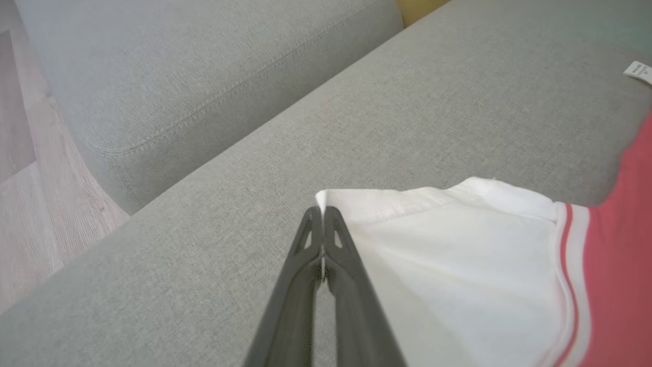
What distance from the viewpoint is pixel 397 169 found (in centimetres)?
18.8

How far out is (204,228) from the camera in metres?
0.182

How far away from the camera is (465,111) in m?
0.211

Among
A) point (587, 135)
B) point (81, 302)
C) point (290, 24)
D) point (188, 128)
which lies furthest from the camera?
point (290, 24)

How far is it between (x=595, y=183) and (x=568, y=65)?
0.419 ft

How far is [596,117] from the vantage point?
0.197 meters

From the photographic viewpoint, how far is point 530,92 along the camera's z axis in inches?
8.49

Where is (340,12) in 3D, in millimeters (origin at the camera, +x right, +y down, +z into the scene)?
(22, -258, 397)

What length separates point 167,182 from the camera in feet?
1.027

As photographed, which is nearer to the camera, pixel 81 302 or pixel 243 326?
pixel 243 326

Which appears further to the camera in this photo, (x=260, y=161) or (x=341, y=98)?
(x=341, y=98)

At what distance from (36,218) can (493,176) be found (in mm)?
987

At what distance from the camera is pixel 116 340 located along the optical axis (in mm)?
147

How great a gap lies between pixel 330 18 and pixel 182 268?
38.5 cm

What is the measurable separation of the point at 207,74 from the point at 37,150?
870 millimetres

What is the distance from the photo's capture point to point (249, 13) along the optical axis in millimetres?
365

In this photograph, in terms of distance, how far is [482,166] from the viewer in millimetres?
182

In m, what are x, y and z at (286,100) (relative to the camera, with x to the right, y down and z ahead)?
(-0.055, -0.116, 0.366)

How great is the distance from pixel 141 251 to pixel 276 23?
33.3 centimetres

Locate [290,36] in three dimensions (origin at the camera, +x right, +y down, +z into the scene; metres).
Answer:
(-0.049, -0.203, 0.362)

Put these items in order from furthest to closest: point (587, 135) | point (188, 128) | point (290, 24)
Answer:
point (290, 24), point (188, 128), point (587, 135)

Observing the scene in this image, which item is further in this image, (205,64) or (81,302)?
(205,64)

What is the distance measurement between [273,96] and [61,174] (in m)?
0.764
